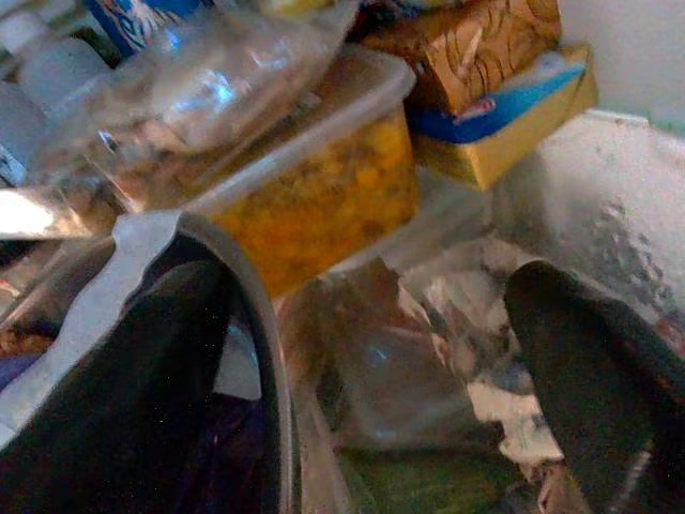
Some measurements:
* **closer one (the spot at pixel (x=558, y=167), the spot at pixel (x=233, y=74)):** the spot at pixel (x=233, y=74)
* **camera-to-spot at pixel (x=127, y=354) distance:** 2.4 in
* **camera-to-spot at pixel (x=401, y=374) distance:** 10.1 in
